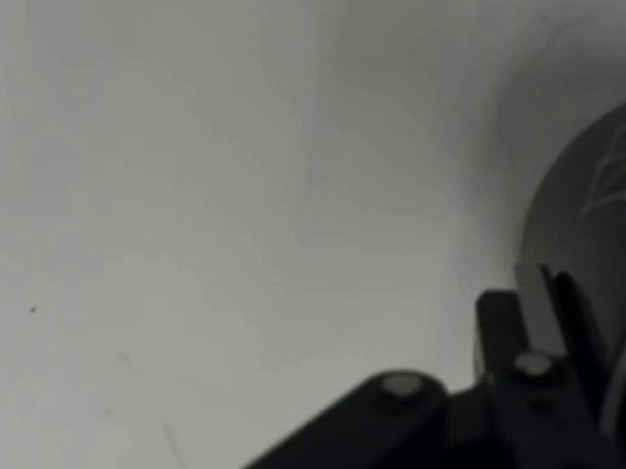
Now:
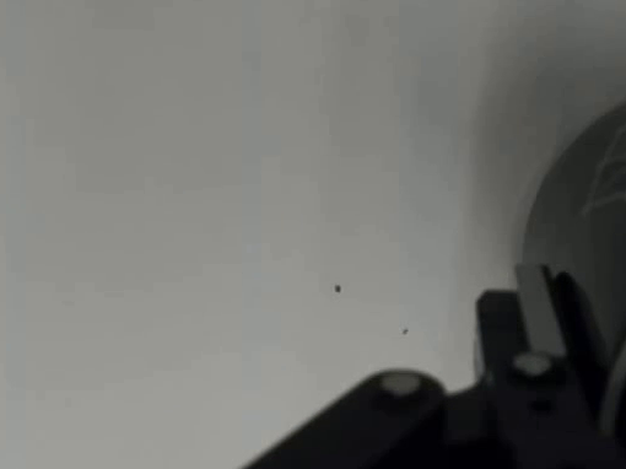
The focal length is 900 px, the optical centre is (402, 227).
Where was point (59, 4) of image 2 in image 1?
out of view
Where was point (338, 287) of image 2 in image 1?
out of view
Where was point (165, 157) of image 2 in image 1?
out of view
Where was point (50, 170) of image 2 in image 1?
out of view
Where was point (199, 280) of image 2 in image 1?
out of view
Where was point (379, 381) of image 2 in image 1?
on the gripper
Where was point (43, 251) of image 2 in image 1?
out of view
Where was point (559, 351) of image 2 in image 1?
on the gripper
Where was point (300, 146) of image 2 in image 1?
out of view
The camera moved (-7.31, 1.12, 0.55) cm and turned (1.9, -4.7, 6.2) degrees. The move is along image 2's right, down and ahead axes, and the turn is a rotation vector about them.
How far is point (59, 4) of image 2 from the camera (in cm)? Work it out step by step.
Match in image 1: out of view, so can't triangulate
Estimated depth ≈ 22.7 cm
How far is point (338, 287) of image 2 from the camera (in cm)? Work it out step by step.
Match in image 1: out of view, so can't triangulate
Estimated depth ≈ 23.6 cm
